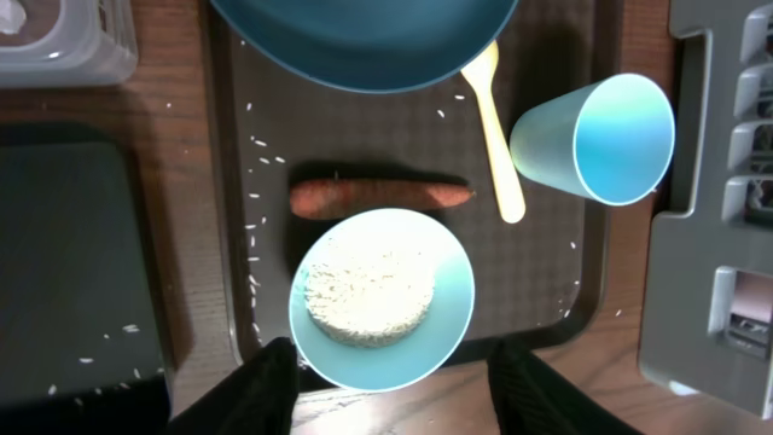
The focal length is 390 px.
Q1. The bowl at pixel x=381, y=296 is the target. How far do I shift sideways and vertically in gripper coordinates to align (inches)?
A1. 0.2 inches left and 4.0 inches down

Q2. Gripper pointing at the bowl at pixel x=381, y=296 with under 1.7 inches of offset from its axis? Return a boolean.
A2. false

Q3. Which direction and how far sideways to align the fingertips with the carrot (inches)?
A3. 0.3 inches left

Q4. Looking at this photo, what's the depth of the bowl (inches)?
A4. 11.1 inches

